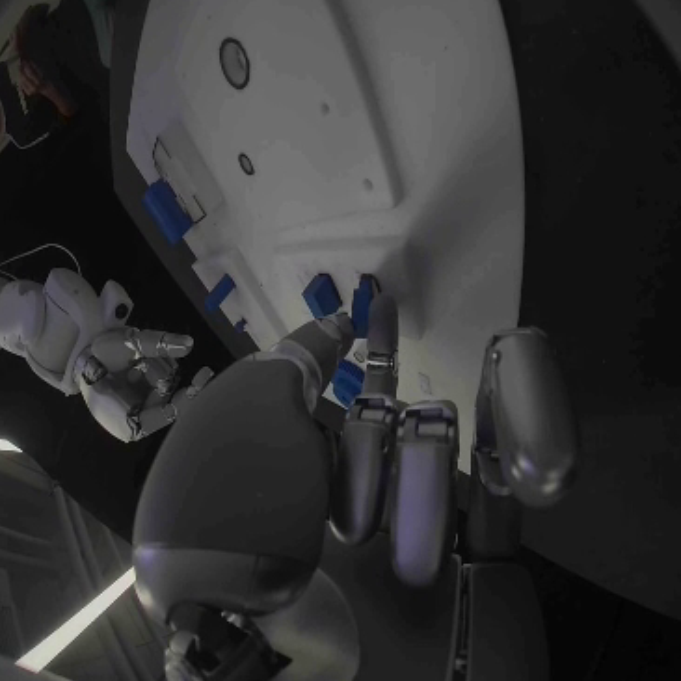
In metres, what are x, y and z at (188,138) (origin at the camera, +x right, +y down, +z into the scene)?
(-0.117, -0.133, 0.158)

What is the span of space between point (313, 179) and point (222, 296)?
0.179 m

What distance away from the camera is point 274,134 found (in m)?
0.111

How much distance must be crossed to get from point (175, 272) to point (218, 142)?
493mm

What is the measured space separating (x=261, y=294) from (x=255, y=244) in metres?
0.060

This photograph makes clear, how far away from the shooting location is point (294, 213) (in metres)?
0.142

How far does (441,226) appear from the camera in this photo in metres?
0.104

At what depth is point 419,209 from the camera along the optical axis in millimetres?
106

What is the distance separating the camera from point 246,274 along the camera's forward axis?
0.809 feet

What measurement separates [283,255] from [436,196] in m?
0.114

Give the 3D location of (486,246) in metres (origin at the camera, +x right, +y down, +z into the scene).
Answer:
(0.062, -0.033, 0.096)

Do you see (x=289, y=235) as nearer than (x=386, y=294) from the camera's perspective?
No

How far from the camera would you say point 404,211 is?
4.36 inches

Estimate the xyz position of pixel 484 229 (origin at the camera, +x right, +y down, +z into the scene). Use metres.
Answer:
(0.059, -0.038, 0.092)

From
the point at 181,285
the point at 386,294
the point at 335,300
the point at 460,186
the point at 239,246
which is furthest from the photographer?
the point at 181,285

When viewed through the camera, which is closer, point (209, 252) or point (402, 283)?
point (402, 283)

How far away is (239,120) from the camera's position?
0.379 feet

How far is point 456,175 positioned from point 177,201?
0.898 ft

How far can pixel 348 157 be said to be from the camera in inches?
3.91

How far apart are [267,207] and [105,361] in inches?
9.42

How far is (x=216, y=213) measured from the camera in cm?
21.3

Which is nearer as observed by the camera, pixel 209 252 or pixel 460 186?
pixel 460 186

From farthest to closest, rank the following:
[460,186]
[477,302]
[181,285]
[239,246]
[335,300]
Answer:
[181,285] > [239,246] > [335,300] > [477,302] > [460,186]
